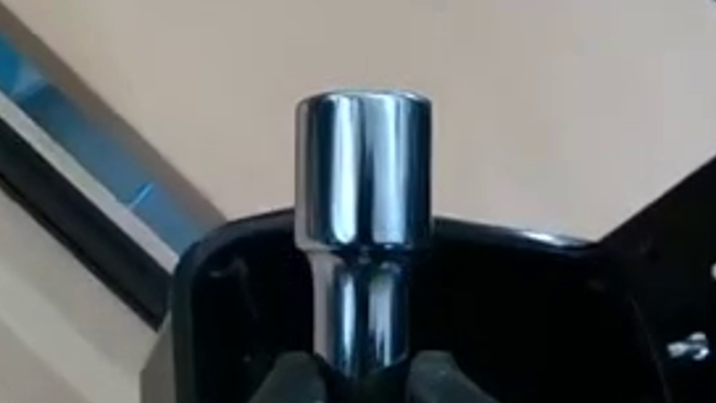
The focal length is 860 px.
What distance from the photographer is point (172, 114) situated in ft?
1.700

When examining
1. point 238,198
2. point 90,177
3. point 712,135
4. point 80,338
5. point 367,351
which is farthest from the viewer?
point 712,135

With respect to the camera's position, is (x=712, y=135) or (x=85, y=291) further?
(x=712, y=135)

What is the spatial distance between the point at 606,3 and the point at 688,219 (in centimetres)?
73.6

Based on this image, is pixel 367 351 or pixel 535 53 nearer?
pixel 367 351

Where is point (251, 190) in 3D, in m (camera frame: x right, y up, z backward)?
(-0.065, 0.006, -0.516)

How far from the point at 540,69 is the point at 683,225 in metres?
0.579

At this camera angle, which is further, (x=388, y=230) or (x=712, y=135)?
(x=712, y=135)

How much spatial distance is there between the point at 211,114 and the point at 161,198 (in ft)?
0.263

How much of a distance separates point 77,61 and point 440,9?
1.097 feet

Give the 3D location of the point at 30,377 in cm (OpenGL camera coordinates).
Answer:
(-15.2, -8.2, -38.0)

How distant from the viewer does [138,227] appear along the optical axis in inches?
17.56

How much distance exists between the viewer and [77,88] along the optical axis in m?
0.492

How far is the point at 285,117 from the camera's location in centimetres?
56.5

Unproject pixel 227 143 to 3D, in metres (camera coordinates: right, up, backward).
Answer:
(-0.081, 0.035, -0.527)

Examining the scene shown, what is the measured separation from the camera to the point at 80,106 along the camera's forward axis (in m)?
0.481

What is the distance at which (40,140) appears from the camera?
44.5 centimetres

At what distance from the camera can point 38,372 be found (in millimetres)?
384

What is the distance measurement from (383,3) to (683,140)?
0.312 meters

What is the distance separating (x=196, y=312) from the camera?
15.7cm

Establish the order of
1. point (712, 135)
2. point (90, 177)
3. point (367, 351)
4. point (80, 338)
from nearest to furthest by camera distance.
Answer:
point (367, 351) → point (80, 338) → point (90, 177) → point (712, 135)

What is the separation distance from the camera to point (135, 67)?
1.720 feet

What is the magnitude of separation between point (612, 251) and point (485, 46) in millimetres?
547
